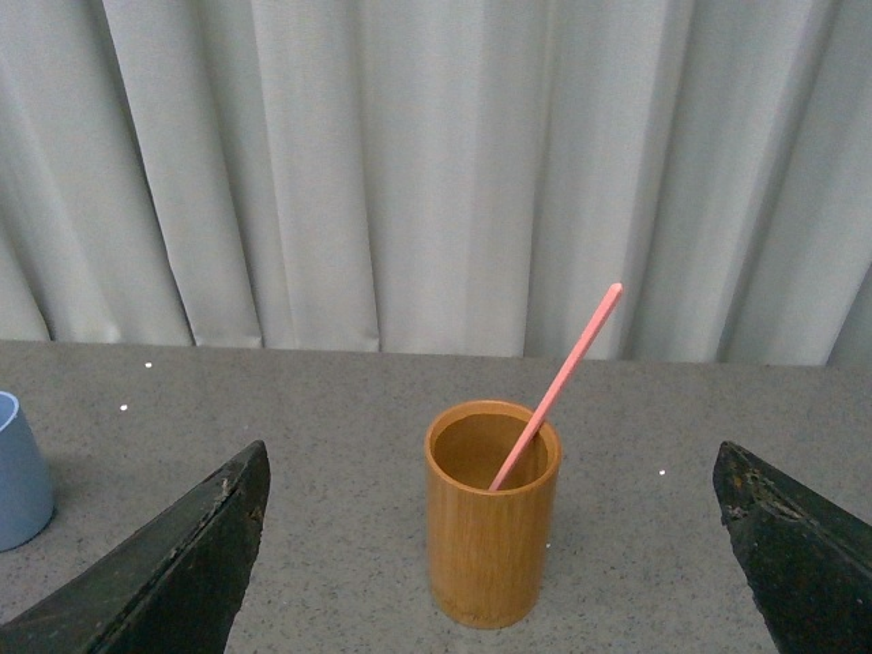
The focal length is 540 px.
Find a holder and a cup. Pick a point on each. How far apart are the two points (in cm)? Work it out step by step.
Holder: at (491, 533), depth ≈ 30.6 cm
Cup: at (22, 470), depth ≈ 39.7 cm
Gap in the image plane ≈ 33.7 cm
Depth gap = 39.7 - 30.6 = 9.1 cm
Total distance = √(gap in the image plane² + depth gap²) = √(33.7² + 9.1²) = 34.9 cm
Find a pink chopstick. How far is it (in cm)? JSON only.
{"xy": [567, 375], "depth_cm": 32.3}
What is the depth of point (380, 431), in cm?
52.1
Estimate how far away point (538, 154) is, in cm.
54.5
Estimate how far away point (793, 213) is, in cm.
58.0
